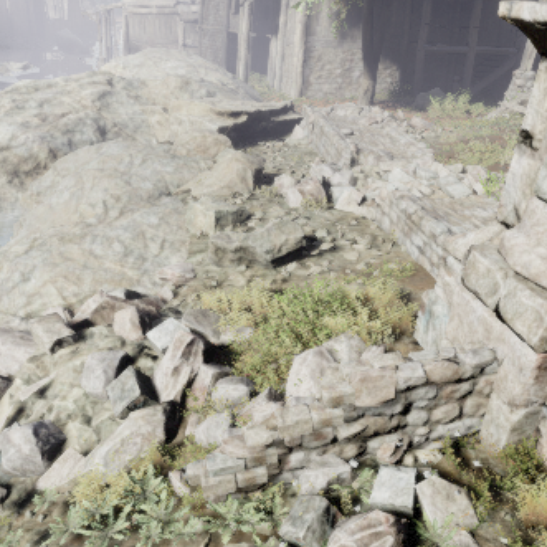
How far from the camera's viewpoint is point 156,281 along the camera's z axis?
701 centimetres

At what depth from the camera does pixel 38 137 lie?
42.9 feet

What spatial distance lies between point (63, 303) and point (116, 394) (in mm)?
2316

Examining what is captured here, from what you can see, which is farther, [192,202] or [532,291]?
[192,202]

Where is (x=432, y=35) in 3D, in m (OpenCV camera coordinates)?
(7.67, -11.28, 25.76)

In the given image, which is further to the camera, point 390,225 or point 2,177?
point 2,177

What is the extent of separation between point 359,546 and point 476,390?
1.37 meters

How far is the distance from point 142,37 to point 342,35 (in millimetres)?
33352

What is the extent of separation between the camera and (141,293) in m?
6.80

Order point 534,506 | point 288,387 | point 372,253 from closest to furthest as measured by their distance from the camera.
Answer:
point 534,506
point 288,387
point 372,253

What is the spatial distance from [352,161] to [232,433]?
25.9 feet

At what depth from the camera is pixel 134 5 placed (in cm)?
5384

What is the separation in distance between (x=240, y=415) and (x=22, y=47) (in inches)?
3293

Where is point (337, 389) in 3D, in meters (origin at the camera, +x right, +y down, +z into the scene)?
(0.42, 0.75, 3.33)

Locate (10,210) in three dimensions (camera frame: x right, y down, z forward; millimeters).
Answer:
(-6091, -1411, 12889)

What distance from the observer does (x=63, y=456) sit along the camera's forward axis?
4.49 m

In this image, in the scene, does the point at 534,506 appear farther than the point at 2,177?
No

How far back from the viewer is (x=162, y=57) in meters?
27.8

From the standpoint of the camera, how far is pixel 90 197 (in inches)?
392

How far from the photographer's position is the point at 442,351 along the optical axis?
3.52 metres

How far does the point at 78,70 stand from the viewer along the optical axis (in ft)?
210

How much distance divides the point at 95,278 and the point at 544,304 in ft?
17.8

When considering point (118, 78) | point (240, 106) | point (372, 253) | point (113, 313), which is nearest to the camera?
point (113, 313)
